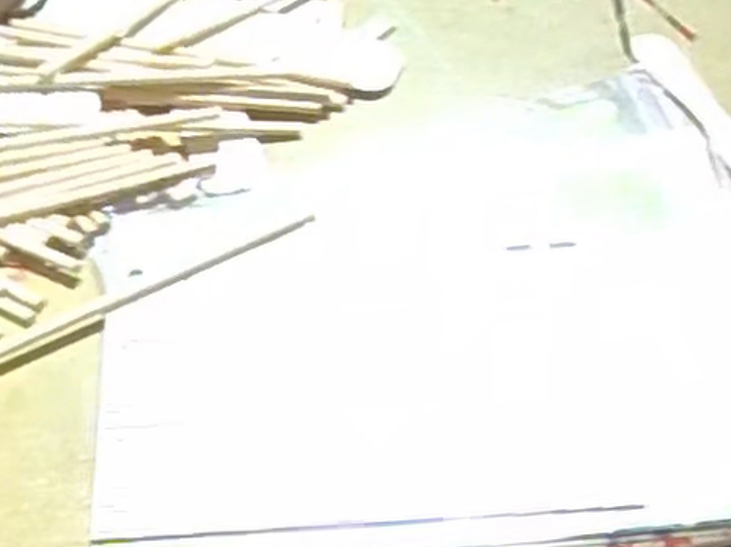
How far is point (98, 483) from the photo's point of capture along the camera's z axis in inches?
12.89

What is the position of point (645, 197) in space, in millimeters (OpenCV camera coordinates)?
(107, -29, 386)

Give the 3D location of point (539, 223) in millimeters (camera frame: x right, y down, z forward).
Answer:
(66, -18, 380)

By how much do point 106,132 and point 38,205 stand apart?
1.58 inches

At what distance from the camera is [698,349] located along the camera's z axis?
0.35m

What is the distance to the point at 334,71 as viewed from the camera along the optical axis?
424 millimetres

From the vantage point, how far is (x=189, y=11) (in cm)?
43.8

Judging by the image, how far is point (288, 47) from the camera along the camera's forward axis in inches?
16.91

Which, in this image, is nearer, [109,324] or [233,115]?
[109,324]

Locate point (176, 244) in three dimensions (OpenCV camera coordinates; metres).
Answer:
(-0.072, -0.011, 0.381)

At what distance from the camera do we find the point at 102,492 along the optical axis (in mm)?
325

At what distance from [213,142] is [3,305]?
0.11 m

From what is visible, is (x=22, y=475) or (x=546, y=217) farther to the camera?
(x=546, y=217)

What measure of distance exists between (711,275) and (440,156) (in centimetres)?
11.3

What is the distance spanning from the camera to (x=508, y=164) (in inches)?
15.65

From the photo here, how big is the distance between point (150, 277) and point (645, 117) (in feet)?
0.68

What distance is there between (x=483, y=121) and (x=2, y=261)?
7.79 inches

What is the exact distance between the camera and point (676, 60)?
1.398 ft

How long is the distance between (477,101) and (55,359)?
19.8cm

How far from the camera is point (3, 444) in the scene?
1.117 ft
